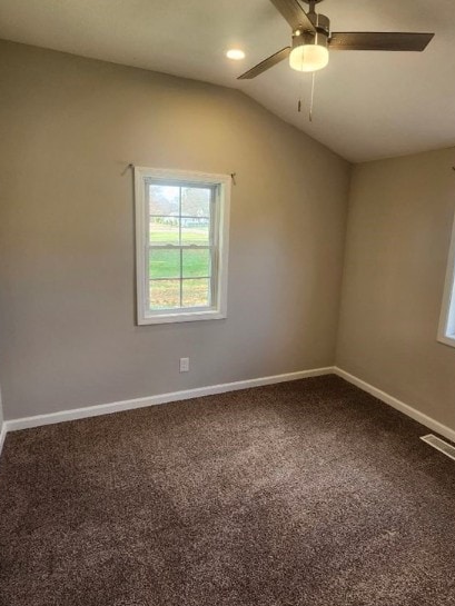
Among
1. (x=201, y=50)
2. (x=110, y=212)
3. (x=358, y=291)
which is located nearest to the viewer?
(x=201, y=50)

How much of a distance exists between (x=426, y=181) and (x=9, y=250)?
3.18 metres

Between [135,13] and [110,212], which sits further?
[110,212]

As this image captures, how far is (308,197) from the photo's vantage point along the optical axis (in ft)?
11.6

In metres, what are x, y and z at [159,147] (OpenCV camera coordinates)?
(-0.52, -1.22, 2.89)

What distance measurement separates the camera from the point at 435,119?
8.05 ft

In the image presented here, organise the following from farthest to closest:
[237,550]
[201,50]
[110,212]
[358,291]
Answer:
[358,291], [110,212], [201,50], [237,550]

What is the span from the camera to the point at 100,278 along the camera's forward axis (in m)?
2.93

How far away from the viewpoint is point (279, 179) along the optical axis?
337 cm

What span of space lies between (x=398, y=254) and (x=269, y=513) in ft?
7.64

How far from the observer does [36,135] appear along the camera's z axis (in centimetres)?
255

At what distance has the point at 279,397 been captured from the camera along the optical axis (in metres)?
3.54

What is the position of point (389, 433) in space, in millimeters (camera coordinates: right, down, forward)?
(1285, 1017, 2980)

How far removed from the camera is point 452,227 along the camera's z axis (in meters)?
2.78

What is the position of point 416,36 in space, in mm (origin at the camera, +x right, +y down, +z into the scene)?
(725, -1025, 1365)

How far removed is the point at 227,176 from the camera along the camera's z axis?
3.14 metres

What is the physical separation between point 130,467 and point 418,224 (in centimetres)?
286

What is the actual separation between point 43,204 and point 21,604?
223cm

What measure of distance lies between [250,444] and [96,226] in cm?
198

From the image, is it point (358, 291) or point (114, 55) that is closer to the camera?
point (114, 55)

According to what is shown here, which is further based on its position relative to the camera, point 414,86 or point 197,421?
point 197,421

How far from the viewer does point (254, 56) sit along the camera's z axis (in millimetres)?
2385

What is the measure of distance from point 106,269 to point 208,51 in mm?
1688
